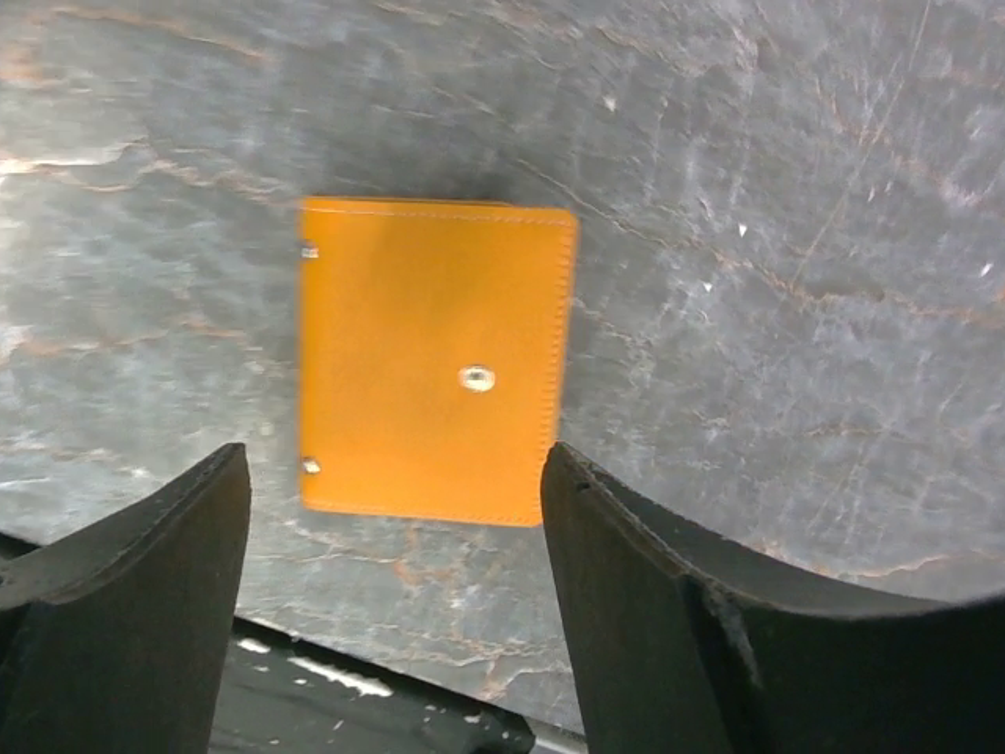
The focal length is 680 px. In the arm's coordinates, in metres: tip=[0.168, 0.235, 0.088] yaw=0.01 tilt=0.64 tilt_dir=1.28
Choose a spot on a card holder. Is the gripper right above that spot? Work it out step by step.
Card holder: pixel (437, 362)
Spot straight below the gripper: (353, 375)
Error right in the image ≈ 0.024 m
Error up in the image ≈ 0.005 m
Image right, in the arm's axes = (cos(yaw), sin(yaw)) = (cos(0.01), sin(0.01)) = (1.000, 0.010)
Image up, in the arm's axes = (-sin(yaw), cos(yaw)) = (-0.010, 1.000)
Move = error right × image right + error up × image up = 0.024 × (1.000, 0.010) + 0.005 × (-0.010, 1.000) = (0.024, 0.005) m
Goal = tip + move = (0.168, 0.235) + (0.024, 0.005) = (0.192, 0.240) m
Distance to move = √(0.024² + 0.005²) = 0.025 m
Lined up (within 0.02 m)? 0.025 ≥ 0.02, so no
